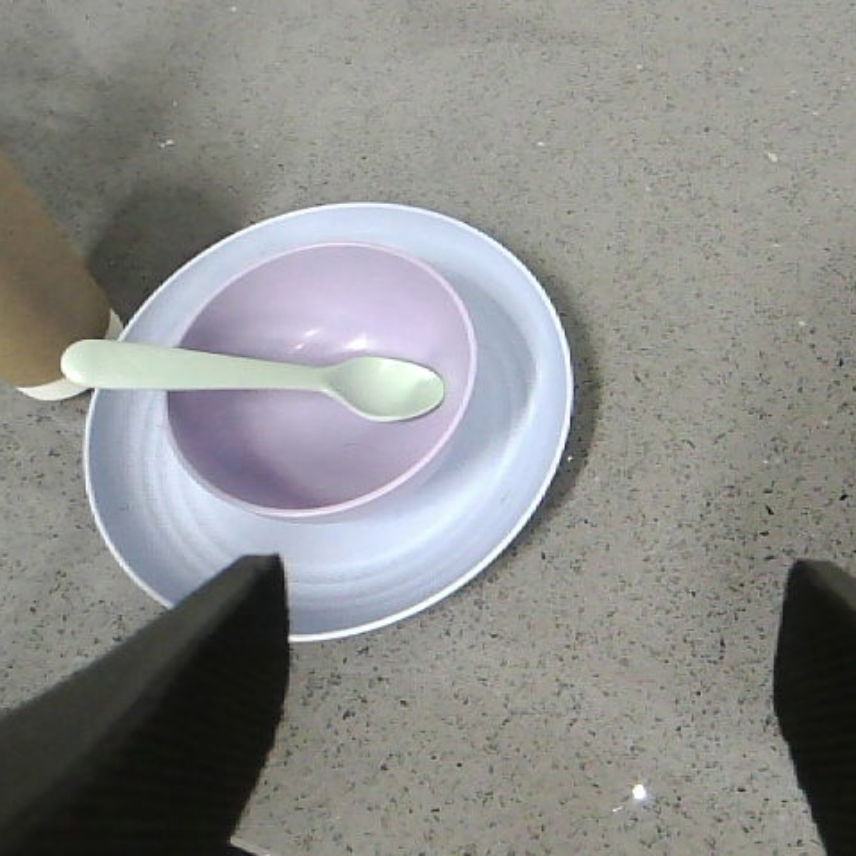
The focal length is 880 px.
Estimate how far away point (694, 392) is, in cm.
41.8
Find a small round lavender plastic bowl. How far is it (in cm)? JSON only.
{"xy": [285, 454], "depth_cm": 40.3}
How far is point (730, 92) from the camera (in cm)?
51.0
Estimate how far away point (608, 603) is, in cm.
37.4
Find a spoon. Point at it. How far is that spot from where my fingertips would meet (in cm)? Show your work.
Where the fingertips would meet: pixel (541, 619), depth ≈ 12.0 cm
Spoon: pixel (381, 388), depth ≈ 40.8 cm
Forward = object depth − fingertip depth = 40.8 − 12.0 = 28.8 cm
Right of the fingertips ≈ -7.4 cm
Down from the fingertips ≈ -3.5 cm
Total distance = √(forward² + right² + down²) = √(28.8² + (-7.4)² + (-3.5)²) = 29.9 cm
